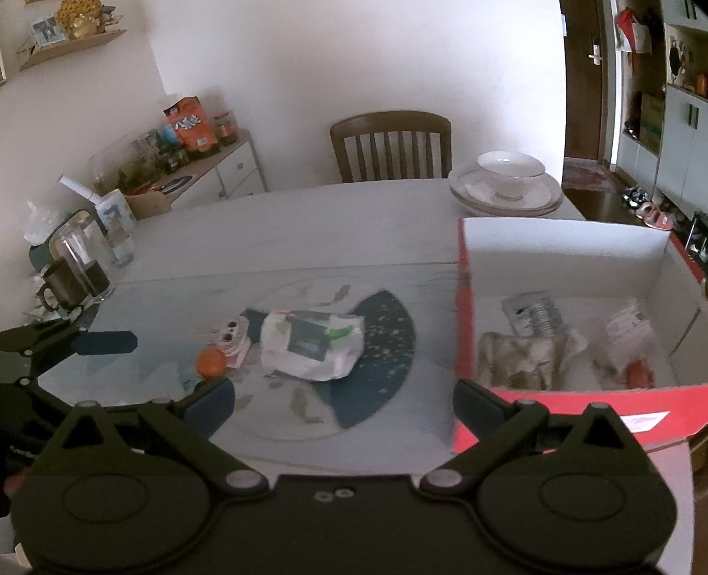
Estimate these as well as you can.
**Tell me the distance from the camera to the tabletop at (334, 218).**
0.613 m

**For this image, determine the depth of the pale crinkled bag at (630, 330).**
0.258 m

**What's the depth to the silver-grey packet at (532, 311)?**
0.343 m

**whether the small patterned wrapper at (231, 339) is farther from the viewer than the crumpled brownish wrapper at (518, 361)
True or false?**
True

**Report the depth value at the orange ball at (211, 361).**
0.356 m

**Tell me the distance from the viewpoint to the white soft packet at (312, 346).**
0.343 m

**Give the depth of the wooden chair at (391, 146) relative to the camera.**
1.228 m

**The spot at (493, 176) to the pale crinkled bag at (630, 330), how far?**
0.313 m

